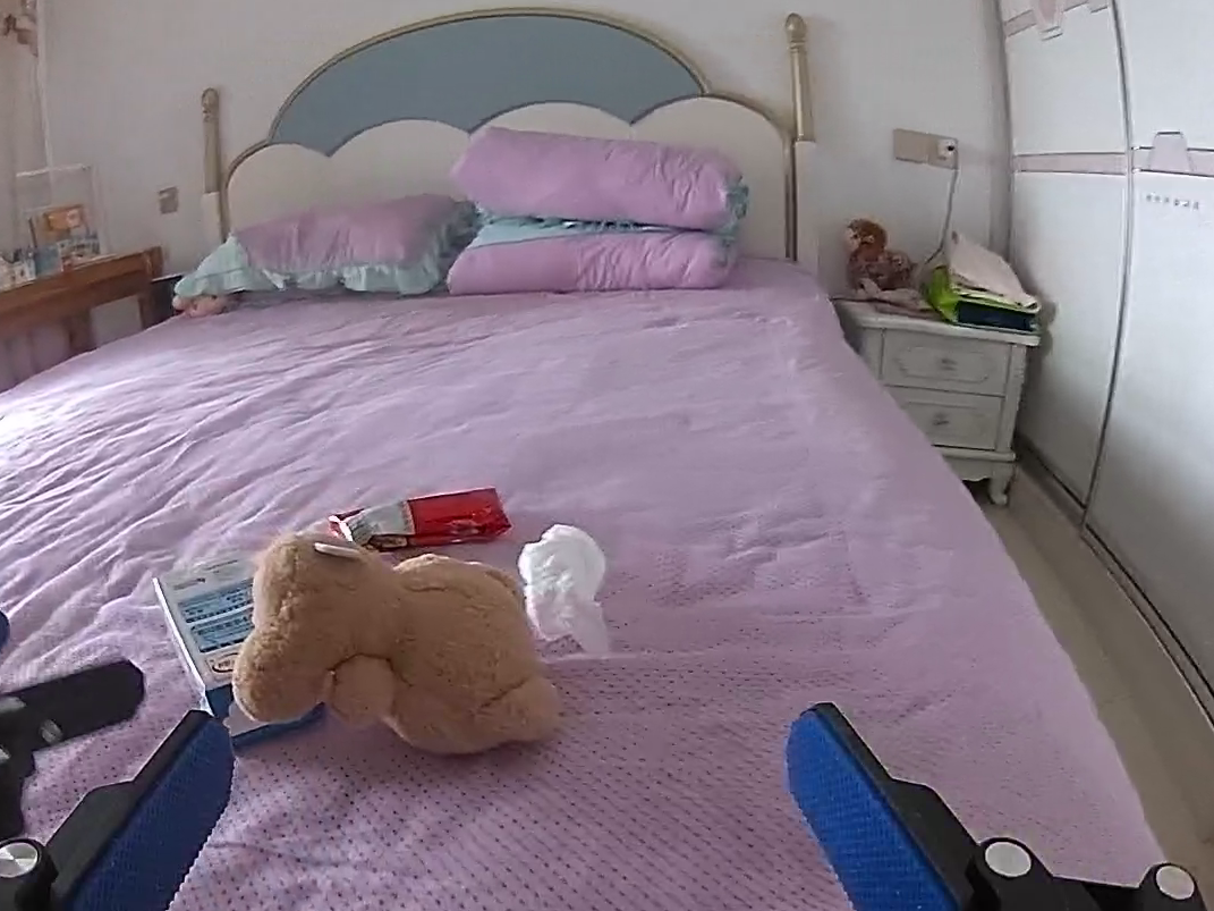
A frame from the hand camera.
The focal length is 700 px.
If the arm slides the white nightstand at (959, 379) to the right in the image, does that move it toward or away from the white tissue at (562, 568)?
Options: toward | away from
away from
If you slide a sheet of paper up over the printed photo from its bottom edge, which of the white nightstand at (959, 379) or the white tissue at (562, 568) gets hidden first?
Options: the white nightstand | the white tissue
the white tissue
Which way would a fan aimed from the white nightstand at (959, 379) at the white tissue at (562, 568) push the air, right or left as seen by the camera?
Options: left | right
left
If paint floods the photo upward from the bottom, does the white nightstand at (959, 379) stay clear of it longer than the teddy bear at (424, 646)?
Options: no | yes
yes
